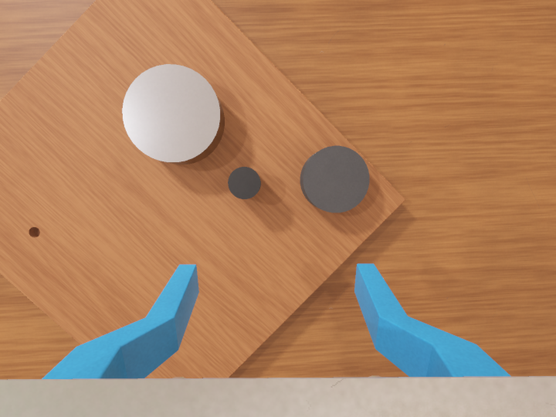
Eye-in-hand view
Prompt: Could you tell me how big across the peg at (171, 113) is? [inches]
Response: 2.0

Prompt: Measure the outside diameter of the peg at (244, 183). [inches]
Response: 0.7

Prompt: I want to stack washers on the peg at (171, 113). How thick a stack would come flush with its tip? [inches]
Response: 0.8

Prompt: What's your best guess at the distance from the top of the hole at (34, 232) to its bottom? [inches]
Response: 0.2

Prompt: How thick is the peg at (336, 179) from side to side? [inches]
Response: 1.5

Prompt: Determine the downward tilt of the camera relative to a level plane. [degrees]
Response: 85

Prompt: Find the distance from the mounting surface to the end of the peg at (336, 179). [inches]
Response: 0.7

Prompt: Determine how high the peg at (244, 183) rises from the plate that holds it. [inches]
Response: 0.9

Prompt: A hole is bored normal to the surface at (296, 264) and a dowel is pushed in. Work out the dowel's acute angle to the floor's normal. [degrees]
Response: 0

